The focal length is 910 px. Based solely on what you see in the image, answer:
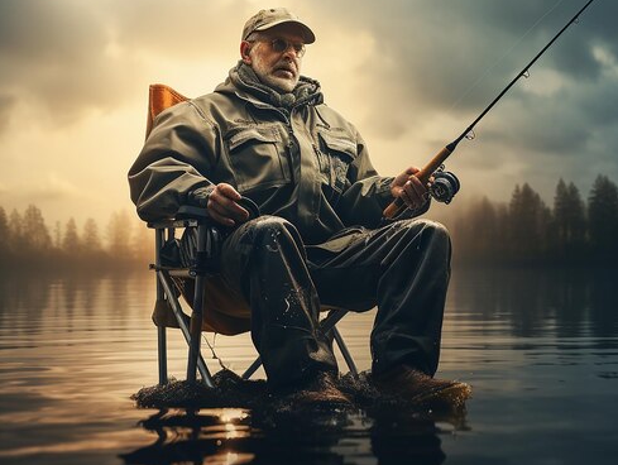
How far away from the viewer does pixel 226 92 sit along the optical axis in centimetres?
413

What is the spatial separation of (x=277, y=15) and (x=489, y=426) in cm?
204

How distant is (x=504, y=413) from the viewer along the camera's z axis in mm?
3341

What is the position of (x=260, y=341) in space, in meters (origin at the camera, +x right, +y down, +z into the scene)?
(-0.17, 0.39, 3.30)

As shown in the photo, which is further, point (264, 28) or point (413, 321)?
point (264, 28)

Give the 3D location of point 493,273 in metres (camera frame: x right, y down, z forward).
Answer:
(10.25, 2.28, 51.04)

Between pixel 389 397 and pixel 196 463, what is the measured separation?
107cm

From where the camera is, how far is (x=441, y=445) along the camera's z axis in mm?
2696

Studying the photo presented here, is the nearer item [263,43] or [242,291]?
[242,291]

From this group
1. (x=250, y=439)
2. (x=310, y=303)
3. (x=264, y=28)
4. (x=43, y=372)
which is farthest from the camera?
(x=43, y=372)

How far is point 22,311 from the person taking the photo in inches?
477

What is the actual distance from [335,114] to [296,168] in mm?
585

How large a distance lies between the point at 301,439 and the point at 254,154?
1.49 m

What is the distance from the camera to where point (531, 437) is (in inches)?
113

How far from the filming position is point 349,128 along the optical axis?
171 inches

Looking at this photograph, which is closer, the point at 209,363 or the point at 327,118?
the point at 327,118

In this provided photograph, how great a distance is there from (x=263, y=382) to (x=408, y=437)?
1.34 m

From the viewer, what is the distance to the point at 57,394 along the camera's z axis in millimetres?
3984

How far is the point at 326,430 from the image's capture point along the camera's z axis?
2885 millimetres

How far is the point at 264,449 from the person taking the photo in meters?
2.62

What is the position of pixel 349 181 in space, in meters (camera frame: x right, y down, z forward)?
(0.19, -0.24, 4.21)

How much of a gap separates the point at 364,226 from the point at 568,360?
1962 millimetres

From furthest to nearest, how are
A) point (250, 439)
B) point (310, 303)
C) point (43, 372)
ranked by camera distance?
point (43, 372), point (310, 303), point (250, 439)
